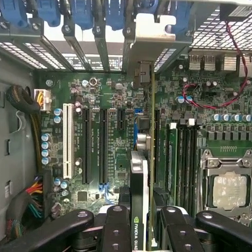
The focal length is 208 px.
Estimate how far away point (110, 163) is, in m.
0.252
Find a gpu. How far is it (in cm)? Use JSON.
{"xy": [140, 183], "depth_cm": 12.9}
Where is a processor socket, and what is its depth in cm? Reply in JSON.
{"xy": [228, 189], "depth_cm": 25.6}
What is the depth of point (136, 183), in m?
0.129
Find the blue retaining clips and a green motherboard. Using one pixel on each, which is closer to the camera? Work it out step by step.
Blue retaining clips: pixel (80, 13), depth ≈ 12.3 cm
Green motherboard: pixel (95, 94), depth ≈ 24.7 cm
Depths: 12.3 < 24.7
Closer: blue retaining clips
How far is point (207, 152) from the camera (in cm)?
25.8
